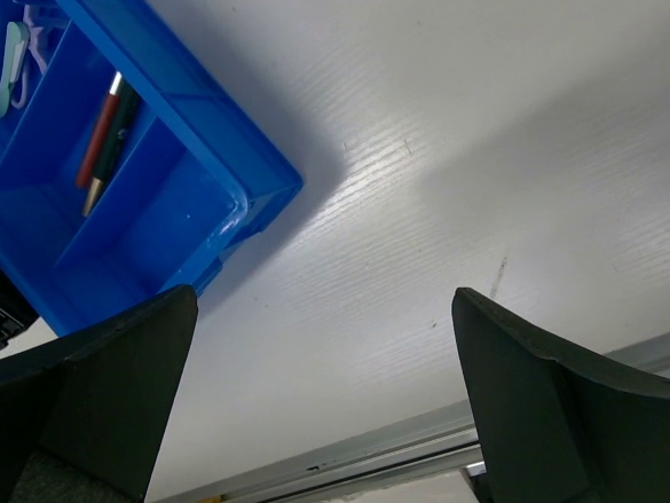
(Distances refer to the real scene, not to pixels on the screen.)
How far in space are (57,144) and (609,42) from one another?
1.285ft

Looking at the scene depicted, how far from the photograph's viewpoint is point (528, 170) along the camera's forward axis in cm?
26.4

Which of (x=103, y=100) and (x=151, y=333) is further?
(x=103, y=100)

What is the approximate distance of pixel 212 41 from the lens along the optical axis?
1.022 feet

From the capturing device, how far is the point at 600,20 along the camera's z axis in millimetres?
231

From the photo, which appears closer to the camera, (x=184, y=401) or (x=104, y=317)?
(x=104, y=317)

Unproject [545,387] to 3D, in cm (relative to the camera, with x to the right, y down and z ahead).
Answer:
(3.7, 2.4, 7.8)

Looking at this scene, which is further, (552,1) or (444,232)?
(444,232)

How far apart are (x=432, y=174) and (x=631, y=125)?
0.366 ft

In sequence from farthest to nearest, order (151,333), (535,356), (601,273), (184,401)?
(184,401), (601,273), (151,333), (535,356)

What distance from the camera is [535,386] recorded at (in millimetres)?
83

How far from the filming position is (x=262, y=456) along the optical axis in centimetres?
40.9

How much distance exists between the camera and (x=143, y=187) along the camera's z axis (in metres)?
0.34

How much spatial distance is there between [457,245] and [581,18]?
144 mm

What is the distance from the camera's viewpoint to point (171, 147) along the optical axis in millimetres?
317

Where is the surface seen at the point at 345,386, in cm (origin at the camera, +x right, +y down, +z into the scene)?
(0.8, 10.6, 35.5)

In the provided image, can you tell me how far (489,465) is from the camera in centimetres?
11.2

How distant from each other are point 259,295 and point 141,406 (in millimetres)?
245

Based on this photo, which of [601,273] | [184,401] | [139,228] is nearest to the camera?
[601,273]

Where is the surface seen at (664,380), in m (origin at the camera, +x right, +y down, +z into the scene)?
(0.053, 0.021, 0.072)

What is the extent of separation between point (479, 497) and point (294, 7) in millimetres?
367

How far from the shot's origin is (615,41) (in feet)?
0.76

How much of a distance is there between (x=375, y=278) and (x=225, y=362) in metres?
0.16
